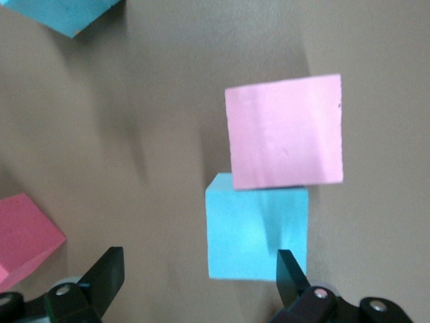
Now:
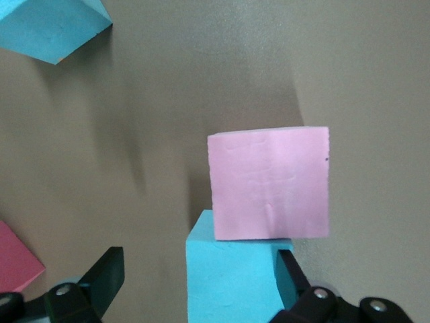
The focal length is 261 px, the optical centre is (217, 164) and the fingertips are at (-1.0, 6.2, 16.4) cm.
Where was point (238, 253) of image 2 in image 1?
[256, 202]
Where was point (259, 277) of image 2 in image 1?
[276, 225]
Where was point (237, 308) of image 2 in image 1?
[256, 255]
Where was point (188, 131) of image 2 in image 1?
[201, 97]
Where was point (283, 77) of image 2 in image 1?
[293, 40]
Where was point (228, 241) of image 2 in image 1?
[246, 191]
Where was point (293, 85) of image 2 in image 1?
[302, 47]
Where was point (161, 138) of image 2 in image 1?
[175, 105]
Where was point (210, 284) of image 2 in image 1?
[229, 233]
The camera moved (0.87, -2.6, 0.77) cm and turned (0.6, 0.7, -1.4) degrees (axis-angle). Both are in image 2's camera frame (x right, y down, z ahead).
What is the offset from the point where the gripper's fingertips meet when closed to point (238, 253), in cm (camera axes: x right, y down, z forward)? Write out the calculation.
Same point in image 1: (256, 202)
Lens distortion: small
With the camera's turn undone = (256, 202) rotated by (-0.6, -0.7, 1.4) degrees = (252, 206)
Disparity in y = 206 − 253 = -47 px
Pixels from centre = 206 − 164 = 42 px
Depth = (focal length × move down − pixels from centre × move ahead) / disparity = (261 × (-2.6) − 42 × 0.77) / (-47) = (-678.6 − 32.34) / (-47) = -710.94 / (-47) = 15.1 cm
Right of the camera = (x − centre x) × depth / focal length = (238 − 217) × 15.1 / 261 = 1.2 cm
Down from the camera = (y − centre y) × depth / focal length = (253 − 164) × 15.1 / 261 = 5.1 cm
Offset = (right, down, depth) − fingertips = (1.2, 5.1, 15.1) − (-1.0, 6.2, 16.4) = (2.2, -1.1, -1.3) cm
Is that point where the fingertips would close? maybe
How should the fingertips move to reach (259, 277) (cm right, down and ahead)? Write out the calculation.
Same point in image 1: (276, 225)
Lens distortion: small
With the camera's turn undone = (276, 225) rotated by (-0.6, -0.7, 1.4) degrees = (271, 229)
Disparity in y = 229 − 277 = -48 px
Pixels from centre = 229 − 164 = 65 px
Depth = (focal length × move down − pixels from centre × move ahead) / disparity = (261 × (-2.6) − 65 × 0.77) / (-48) = (-678.6 − 50.05) / (-48) = -728.65 / (-48) = 15.2 cm
Right of the camera = (x − centre x) × depth / focal length = (259 − 217) × 15.2 / 261 = 2.4 cm
Down from the camera = (y − centre y) × depth / focal length = (277 − 164) × 15.2 / 261 = 6.6 cm
Offset = (right, down, depth) − fingertips = (2.4, 6.6, 15.2) − (-1.0, 6.2, 16.4) = (3.4, 0.4, -1.2) cm
Is that point where the fingertips would close? maybe
